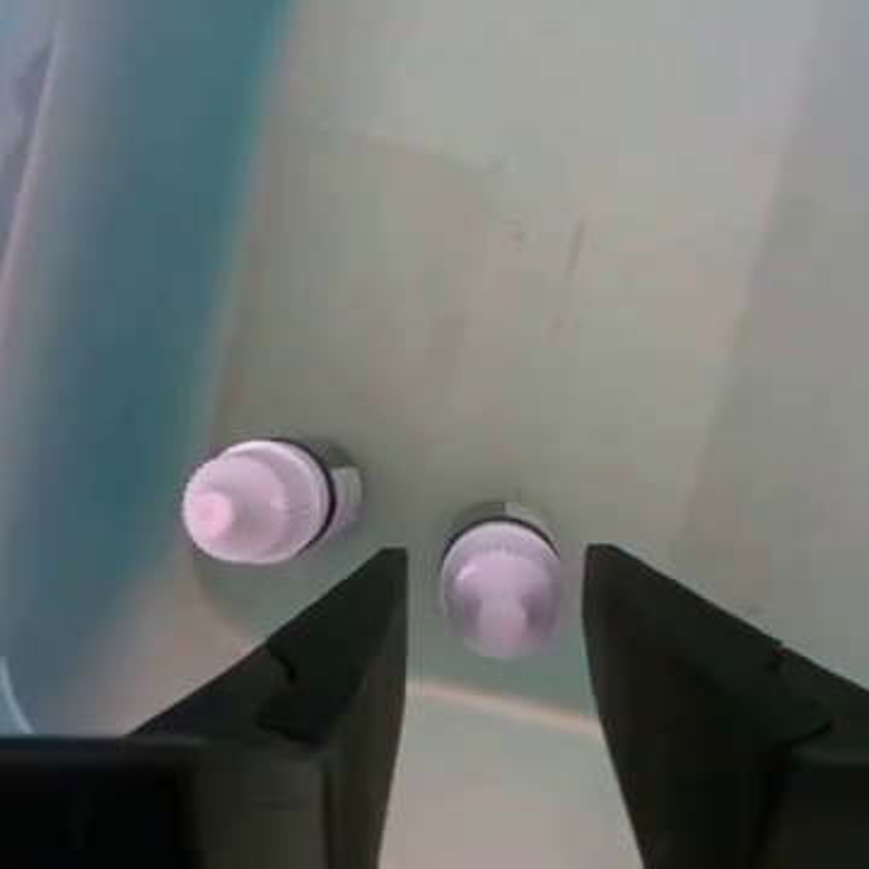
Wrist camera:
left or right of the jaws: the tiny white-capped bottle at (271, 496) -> left
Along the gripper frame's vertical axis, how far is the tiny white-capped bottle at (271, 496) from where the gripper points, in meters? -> 0.014 metres up
